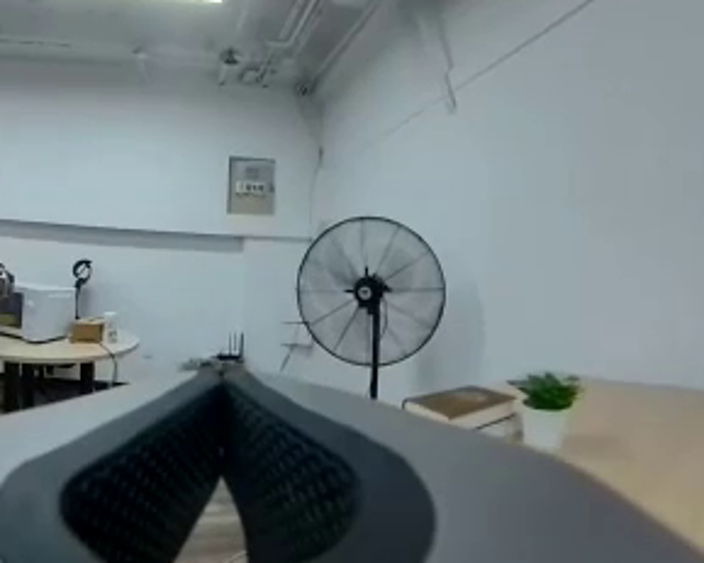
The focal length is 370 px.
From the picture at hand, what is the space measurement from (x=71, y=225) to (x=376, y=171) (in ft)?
8.332

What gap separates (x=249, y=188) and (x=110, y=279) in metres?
1.480

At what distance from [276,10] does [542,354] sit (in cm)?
281.8

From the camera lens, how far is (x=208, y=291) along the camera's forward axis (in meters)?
3.068

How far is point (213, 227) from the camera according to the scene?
3.011m

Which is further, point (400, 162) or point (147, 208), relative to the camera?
point (147, 208)

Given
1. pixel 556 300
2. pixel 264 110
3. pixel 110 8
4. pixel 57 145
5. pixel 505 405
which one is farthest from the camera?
pixel 264 110

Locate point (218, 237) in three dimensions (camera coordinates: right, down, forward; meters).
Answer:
(-1.159, -0.362, 3.087)

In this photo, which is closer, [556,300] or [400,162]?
[556,300]

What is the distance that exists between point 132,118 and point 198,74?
2.561 feet

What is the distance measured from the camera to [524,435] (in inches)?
31.95

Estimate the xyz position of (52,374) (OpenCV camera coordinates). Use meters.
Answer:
(-2.214, 0.863, 2.265)

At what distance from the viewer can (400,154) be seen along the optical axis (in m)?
2.425

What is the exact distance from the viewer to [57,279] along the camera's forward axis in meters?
2.423

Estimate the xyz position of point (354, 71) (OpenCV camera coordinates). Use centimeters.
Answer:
(10.8, -170.8, 281.1)

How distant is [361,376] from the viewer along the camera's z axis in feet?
9.460

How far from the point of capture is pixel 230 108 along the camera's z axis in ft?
9.904

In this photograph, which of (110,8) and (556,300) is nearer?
(556,300)

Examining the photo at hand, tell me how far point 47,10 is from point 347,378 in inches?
156.40

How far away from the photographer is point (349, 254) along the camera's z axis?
2.055m

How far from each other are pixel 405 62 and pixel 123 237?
2619mm

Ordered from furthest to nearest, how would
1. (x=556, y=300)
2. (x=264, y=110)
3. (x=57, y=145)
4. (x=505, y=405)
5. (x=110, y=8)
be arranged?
1. (x=264, y=110)
2. (x=57, y=145)
3. (x=110, y=8)
4. (x=556, y=300)
5. (x=505, y=405)

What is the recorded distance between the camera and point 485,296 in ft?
6.303
